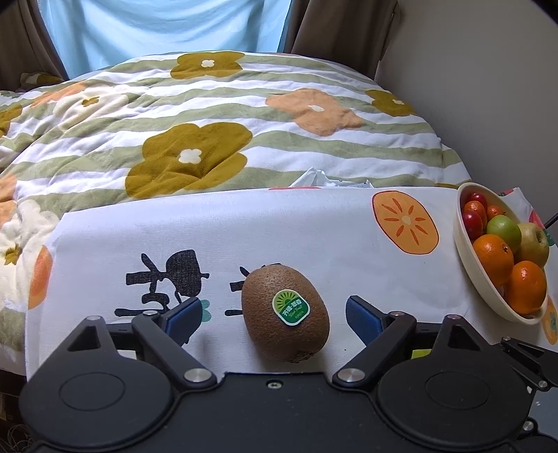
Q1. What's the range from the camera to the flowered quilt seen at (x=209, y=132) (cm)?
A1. 54.9 cm.

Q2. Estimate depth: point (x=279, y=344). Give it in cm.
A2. 13.6 cm.

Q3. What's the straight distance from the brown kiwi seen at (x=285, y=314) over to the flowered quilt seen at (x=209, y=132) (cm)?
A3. 52.7 cm.

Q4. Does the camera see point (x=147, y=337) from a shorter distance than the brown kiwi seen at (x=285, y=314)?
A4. Yes.

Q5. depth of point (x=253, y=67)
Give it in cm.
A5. 79.2 cm.

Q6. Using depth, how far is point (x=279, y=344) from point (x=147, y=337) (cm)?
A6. 7.7 cm.

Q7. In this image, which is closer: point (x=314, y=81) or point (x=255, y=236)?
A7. Point (x=255, y=236).

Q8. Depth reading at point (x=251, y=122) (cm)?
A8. 59.1 cm.

